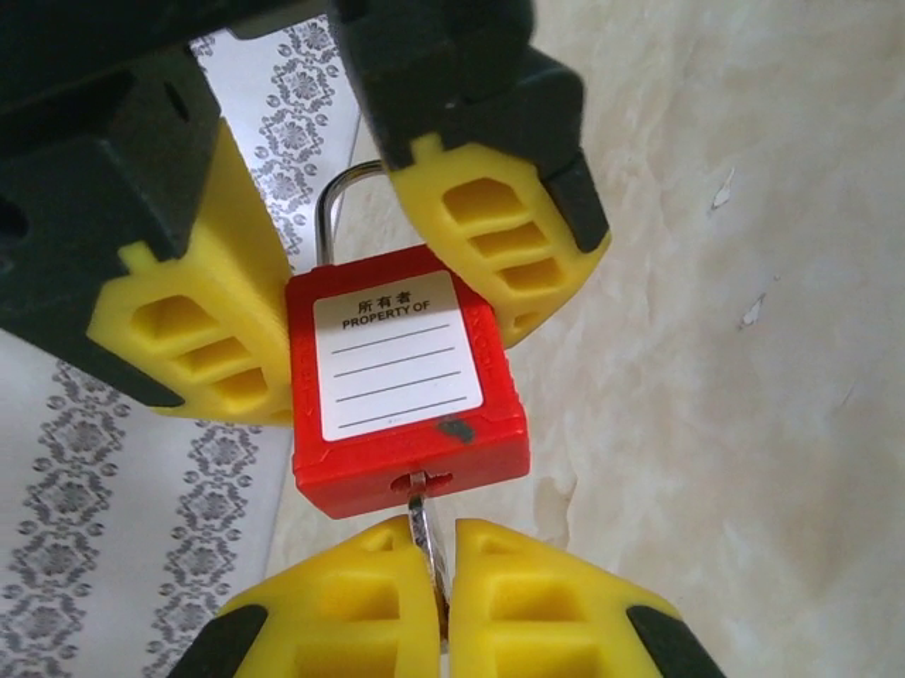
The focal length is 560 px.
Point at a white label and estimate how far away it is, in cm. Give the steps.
Position in the image: (398, 363)
Endpoints: (316, 372), (468, 336)
Size in the image = sqrt((468 - 316)^2 + (372 - 336)^2) = 156 px
Physical size: about 2.7 cm
Depth = focal length * physical size / size in the image = 560 * 2.7 / 156 = 9.7 cm
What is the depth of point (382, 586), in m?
0.072
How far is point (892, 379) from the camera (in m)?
0.159
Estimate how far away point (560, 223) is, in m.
0.086
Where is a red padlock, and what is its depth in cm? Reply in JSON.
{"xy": [406, 469], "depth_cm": 9.0}
